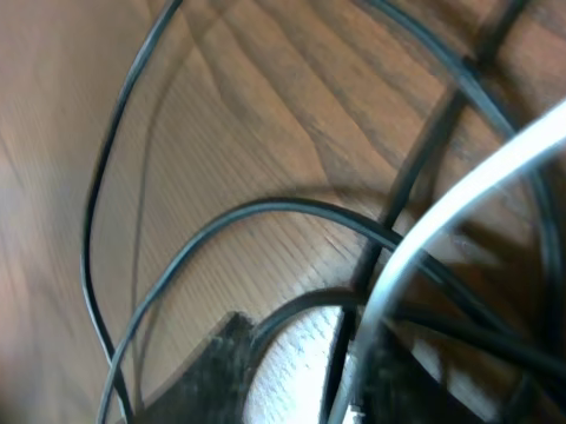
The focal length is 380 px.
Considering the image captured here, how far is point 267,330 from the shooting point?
134mm

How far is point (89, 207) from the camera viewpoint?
0.769ft

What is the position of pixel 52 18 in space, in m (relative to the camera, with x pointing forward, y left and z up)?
(0.292, 0.175, 0.148)

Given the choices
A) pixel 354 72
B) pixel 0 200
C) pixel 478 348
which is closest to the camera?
pixel 478 348

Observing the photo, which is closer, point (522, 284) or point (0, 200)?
point (522, 284)

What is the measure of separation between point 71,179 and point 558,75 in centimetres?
26.4

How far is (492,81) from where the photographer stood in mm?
91

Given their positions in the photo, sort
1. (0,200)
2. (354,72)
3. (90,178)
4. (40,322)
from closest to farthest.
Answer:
(354,72) < (90,178) < (40,322) < (0,200)

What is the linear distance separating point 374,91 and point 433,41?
2.0cm

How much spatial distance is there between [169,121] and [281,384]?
12.5cm

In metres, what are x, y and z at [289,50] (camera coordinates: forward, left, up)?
(0.134, -0.002, 0.057)

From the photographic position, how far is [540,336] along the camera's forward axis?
0.080 meters

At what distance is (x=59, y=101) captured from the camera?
0.899ft

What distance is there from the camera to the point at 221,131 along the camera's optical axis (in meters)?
0.156

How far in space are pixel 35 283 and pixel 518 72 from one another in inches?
12.81

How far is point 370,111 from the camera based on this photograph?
112mm

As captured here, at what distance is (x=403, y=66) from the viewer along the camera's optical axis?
4.16 inches

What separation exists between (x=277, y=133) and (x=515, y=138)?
2.95 inches

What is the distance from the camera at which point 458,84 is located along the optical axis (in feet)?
0.313

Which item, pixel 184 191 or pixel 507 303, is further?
pixel 184 191

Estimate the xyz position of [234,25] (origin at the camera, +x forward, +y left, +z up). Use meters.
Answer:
(0.153, 0.020, 0.075)

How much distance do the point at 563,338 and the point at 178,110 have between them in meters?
0.163

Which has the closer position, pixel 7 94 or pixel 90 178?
pixel 90 178
